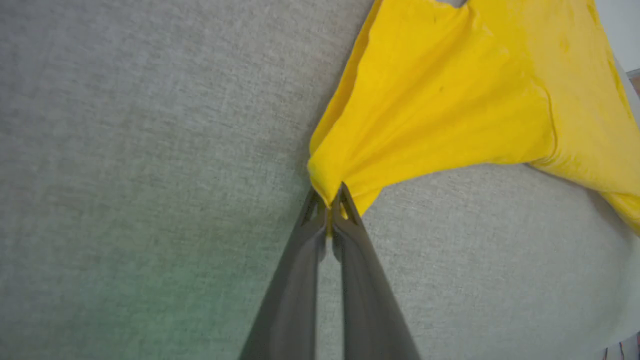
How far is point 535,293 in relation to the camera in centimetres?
17.9

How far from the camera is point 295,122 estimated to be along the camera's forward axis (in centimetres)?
10.2

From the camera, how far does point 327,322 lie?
0.109 metres

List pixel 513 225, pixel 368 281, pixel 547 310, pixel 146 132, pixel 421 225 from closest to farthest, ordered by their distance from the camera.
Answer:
pixel 368 281 → pixel 146 132 → pixel 421 225 → pixel 513 225 → pixel 547 310

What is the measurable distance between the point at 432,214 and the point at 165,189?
0.126 m

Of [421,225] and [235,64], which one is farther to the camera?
[421,225]

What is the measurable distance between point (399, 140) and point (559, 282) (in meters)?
0.213

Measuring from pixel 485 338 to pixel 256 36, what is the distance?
22.2 cm

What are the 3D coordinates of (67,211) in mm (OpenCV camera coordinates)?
(-78, 13, 73)

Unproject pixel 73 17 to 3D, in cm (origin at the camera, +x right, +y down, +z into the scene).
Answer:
(-7.9, -4.9, 7.4)

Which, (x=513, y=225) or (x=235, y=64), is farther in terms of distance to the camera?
(x=513, y=225)

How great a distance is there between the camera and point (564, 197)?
194 millimetres

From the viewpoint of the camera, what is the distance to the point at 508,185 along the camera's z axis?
160mm

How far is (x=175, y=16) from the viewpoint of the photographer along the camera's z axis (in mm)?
85

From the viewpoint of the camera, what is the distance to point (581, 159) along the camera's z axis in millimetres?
174

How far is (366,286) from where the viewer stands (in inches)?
2.38

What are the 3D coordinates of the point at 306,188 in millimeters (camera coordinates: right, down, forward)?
(-5, 7, 104)

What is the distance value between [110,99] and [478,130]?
0.563 feet

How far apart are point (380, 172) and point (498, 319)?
14.6cm

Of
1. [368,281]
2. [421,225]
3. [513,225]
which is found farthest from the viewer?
[513,225]

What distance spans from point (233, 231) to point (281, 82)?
0.205 feet

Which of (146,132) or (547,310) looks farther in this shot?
(547,310)

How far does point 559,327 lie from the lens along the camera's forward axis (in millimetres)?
199
